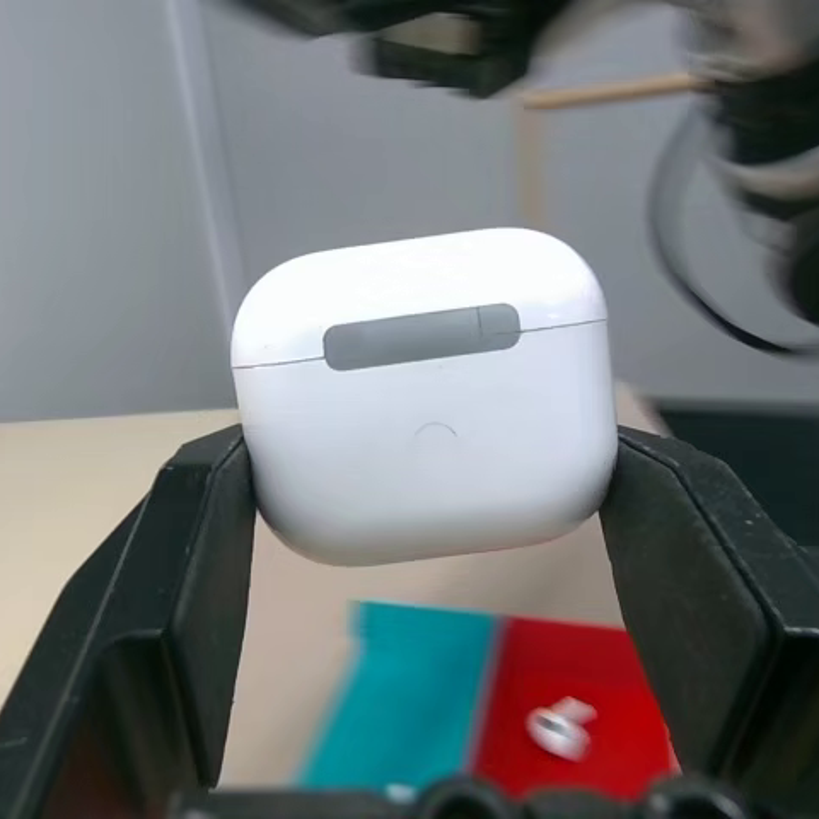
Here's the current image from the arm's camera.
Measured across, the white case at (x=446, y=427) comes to 49mm.
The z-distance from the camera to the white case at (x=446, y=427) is 87mm.
